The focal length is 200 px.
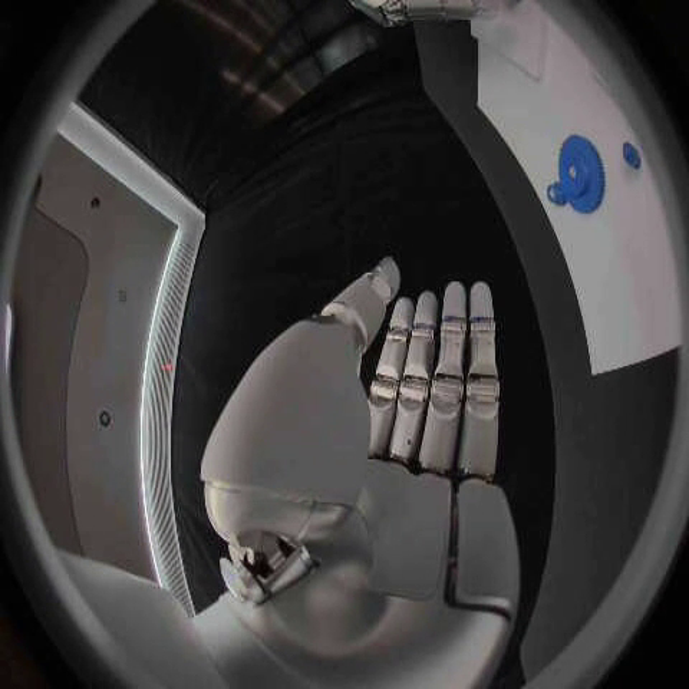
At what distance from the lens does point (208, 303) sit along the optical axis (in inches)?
42.69

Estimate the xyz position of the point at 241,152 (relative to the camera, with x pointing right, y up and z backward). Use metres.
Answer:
(-0.768, 1.119, -1.027)

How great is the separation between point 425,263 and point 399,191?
28.8 cm

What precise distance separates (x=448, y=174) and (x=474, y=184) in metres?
0.11

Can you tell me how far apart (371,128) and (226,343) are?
1.21 meters

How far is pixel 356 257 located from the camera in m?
0.70

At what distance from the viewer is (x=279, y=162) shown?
40.49 inches

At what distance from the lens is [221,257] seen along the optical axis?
3.624 ft

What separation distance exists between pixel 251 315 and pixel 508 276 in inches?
41.72

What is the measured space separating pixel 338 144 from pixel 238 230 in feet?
2.44

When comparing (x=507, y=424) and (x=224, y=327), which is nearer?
(x=507, y=424)

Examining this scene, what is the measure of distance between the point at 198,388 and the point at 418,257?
132.6cm

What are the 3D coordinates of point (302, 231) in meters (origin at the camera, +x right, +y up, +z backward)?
(-0.210, 0.419, -0.830)

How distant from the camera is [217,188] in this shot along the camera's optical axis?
1218mm

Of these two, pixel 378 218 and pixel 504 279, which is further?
pixel 378 218

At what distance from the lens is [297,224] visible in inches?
33.41

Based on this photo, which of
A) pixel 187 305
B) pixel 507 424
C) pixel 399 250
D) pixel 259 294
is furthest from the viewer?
pixel 187 305

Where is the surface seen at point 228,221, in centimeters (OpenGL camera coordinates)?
(-86.4, 71.9, -115.8)

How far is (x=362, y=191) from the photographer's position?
737 millimetres

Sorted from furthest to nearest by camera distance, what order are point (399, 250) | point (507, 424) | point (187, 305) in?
point (187, 305) > point (399, 250) > point (507, 424)

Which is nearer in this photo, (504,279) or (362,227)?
(504,279)

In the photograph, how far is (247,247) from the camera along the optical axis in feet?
3.24

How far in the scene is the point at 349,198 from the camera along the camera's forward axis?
2.484 ft
